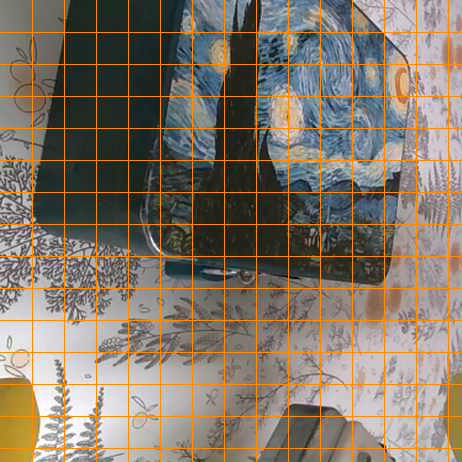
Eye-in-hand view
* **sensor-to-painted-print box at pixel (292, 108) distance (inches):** 7
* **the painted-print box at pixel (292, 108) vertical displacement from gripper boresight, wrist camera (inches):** 1 up
